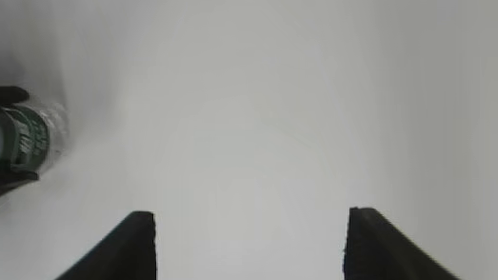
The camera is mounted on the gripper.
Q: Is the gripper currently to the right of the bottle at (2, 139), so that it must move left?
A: Yes
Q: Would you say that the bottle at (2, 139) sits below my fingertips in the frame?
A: No.
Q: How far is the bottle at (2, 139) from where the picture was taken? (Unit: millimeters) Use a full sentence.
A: The camera depth at the bottle at (2, 139) is 307 mm.
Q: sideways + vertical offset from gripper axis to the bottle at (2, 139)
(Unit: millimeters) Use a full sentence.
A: The sideways and vertical offset from the gripper's axis to the bottle at (2, 139) is 159 mm to the left and 49 mm down.
